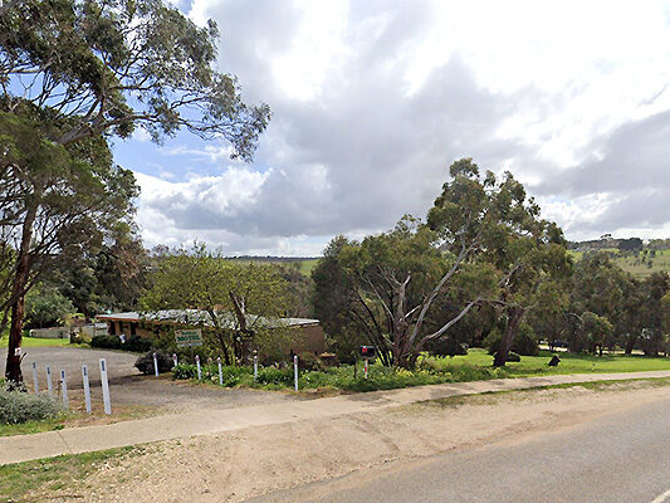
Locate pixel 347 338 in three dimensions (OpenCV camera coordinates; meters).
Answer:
(0.85, 5.86, 31.29)

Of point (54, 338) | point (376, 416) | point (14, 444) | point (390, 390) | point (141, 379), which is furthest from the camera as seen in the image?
point (54, 338)

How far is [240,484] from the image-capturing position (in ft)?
21.4

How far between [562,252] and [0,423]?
22109mm

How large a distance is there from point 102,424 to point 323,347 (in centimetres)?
2560

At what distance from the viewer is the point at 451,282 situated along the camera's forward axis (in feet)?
68.4

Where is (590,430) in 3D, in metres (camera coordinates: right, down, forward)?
(5.31, 3.72, 9.69)

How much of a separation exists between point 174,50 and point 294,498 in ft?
40.6

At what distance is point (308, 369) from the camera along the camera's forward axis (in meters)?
22.4

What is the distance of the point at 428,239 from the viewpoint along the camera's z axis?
18853mm

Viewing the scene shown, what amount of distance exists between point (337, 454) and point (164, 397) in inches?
281

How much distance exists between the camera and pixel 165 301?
1939 centimetres

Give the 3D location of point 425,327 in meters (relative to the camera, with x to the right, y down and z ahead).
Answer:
(7.24, 6.08, 37.27)

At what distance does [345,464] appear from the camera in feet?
24.3

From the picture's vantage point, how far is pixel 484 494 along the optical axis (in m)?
6.16

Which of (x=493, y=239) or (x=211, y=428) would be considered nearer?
(x=211, y=428)

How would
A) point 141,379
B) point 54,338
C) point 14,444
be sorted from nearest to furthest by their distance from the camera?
point 14,444, point 141,379, point 54,338

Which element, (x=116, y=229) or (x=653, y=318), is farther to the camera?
(x=653, y=318)

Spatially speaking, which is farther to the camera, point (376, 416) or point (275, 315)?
point (275, 315)

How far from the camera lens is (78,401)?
1353cm

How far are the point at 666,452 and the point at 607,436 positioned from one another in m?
1.12

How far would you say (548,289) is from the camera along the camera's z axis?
2156 cm

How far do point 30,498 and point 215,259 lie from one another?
1481 centimetres
